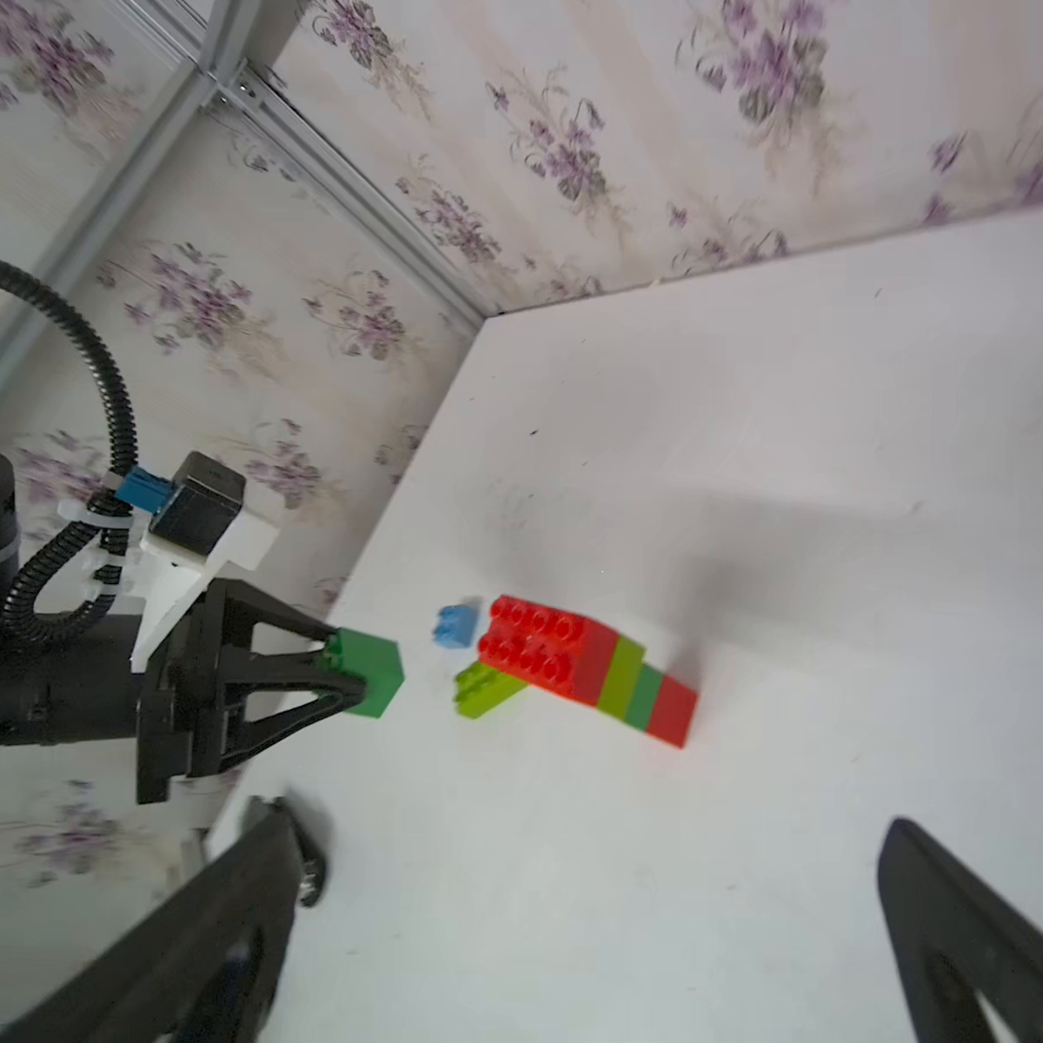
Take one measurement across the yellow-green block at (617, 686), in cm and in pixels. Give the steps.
Actual span ≈ 3.2 cm
Endpoints: (609, 713), (633, 643)
Apparent span = √((633 - 609)² + (713 - 643)²) = 74 px
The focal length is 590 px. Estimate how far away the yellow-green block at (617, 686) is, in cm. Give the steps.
Depth = focal length × actual span / apparent span = 590 × 3.2 / 74 = 25.5 cm
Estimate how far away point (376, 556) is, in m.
0.733
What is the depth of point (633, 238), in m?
0.581
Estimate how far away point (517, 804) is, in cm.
40.5
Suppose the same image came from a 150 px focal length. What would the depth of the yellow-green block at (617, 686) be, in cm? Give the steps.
Depth = focal length × actual span / apparent span = 150 × 3.2 / 74 = 6.5 cm
